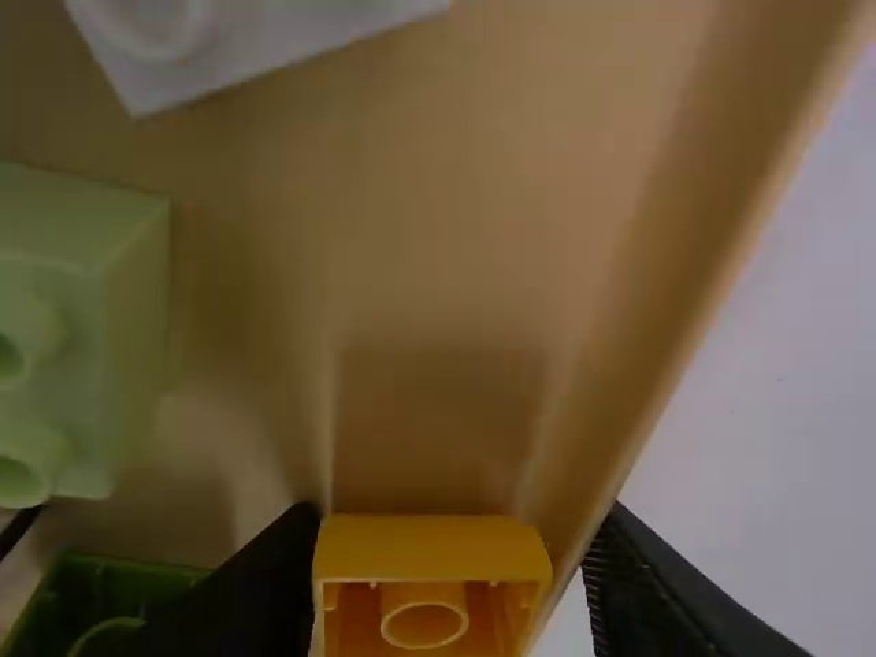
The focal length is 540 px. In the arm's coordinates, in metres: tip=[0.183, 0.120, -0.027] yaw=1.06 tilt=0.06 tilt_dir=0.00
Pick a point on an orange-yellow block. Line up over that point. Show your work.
Orange-yellow block: pixel (431, 548)
Where the gripper would land: (452, 527)
Offset right in the image ≈ -0.003 m
Offset up in the image ≈ 0.016 m (as if seen from straight overhead; perspective puts the point's pixel below the landing spot)
Image right, in the arm's axes = (cos(yaw), sin(yaw)) = (cos(1.06), sin(1.06)) = (0.489, 0.872)
Image up, in the arm's axes = (-sin(yaw), cos(yaw)) = (-0.872, 0.489)
Move = offset right * image right + offset up * image up = -0.003 * (0.489, 0.872) + 0.016 * (-0.872, 0.489) = (-0.015, 0.005) m
New position = tip + move = (0.183, 0.120) + (-0.015, 0.005) = (0.168, 0.125) m
Distance to move = sqrt((-0.015)^2 + 0.005^2) = 0.016 m
Lined up before the move (within 0.02 m)? 0.016 < 0.02, so yes
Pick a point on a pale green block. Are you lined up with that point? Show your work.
Pale green block: pixel (97, 329)
Where the gripper would land: (452, 527)
Offset right in the image ≈ -0.033 m
Offset up in the image ≈ 0.054 m
Image right, in the arm's axes = (cos(yaw), sin(yaw)) = (cos(1.06), sin(1.06)) = (0.489, 0.872)
Image up, in the arm's axes = (-sin(yaw), cos(yaw)) = (-0.872, 0.489)
Move = offset right * image right + offset up * image up = -0.033 * (0.489, 0.872) + 0.054 * (-0.872, 0.489) = (-0.063, -0.002) m
New position = tip + move = (0.183, 0.120) + (-0.063, -0.002) = (0.120, 0.118) m
Distance to move = sqrt((-0.063)^2 + (-0.002)^2) = 0.063 m
Lined up (within 0.02 m)? 0.063 >= 0.02, so no
